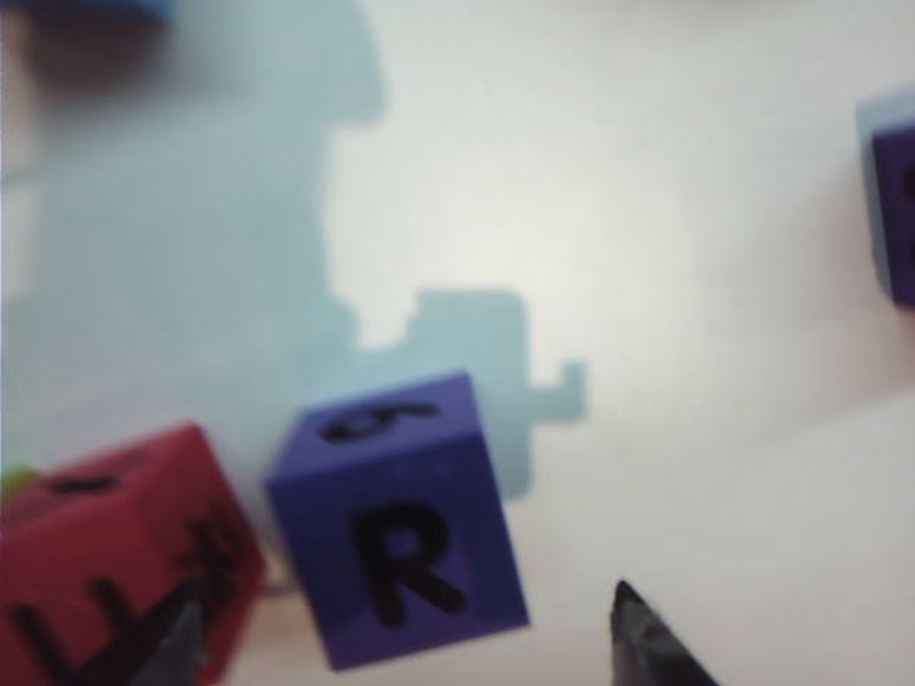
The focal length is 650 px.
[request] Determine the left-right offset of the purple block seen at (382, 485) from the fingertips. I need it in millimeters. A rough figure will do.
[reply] Left: 11 millimeters
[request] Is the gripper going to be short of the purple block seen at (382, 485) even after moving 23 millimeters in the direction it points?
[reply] Yes
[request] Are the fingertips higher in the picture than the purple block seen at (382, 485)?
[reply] No
